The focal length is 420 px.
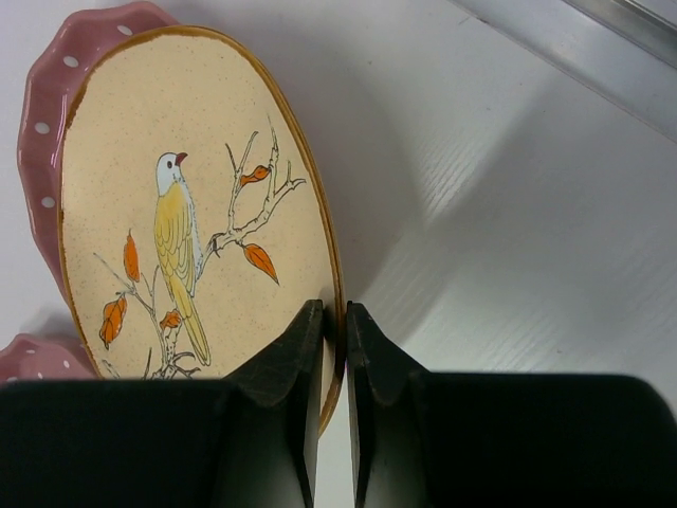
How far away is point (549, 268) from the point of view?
0.158 meters

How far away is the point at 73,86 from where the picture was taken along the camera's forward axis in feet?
0.750

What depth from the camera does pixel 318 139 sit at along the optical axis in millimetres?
186

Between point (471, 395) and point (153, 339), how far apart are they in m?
0.213

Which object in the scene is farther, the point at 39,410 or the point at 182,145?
the point at 182,145

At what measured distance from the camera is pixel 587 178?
0.476ft

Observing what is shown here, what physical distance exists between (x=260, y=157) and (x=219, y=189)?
2.8 centimetres

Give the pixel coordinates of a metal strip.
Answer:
(592, 43)

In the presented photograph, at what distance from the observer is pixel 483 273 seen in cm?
16.9

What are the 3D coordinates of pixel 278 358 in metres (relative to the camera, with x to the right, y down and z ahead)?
(-0.012, 0.023, 0.092)

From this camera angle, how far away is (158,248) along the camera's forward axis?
20.8 cm

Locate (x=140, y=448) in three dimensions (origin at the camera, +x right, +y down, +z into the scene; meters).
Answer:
(-0.014, 0.015, 0.031)

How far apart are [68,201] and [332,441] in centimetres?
20.7

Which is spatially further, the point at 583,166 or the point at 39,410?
the point at 583,166

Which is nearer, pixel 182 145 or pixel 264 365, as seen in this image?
pixel 264 365

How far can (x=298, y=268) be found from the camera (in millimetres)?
155

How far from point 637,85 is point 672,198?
39 millimetres

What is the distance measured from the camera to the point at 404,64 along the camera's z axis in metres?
0.162
